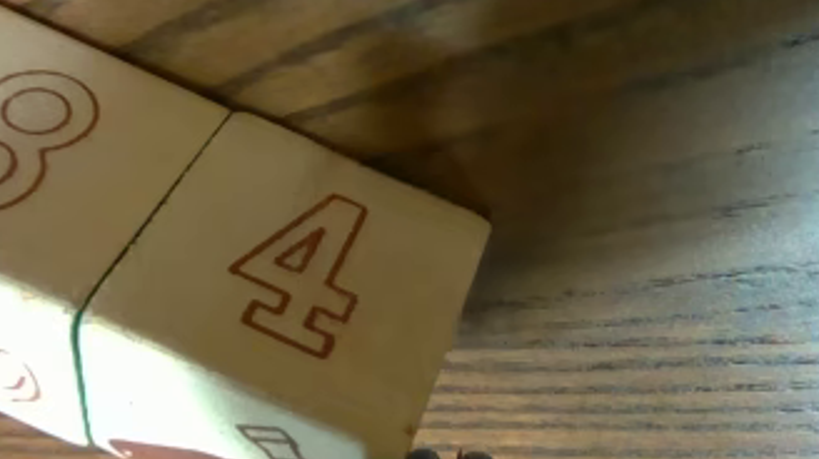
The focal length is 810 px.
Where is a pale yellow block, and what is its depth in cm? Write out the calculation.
Pixel: (278, 305)
Endpoints: (124, 257), (427, 393)
Span in pixels = sqrt((427 - 124)**2 + (393 - 257)**2) = 332 px
Real span ~ 3.1 cm
Distance from the camera = focal length * real span / span in pixels = 810 * 3.1 / 332 = 7.6 cm
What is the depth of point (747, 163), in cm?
7.3
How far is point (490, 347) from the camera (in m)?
0.106
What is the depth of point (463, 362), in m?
0.110
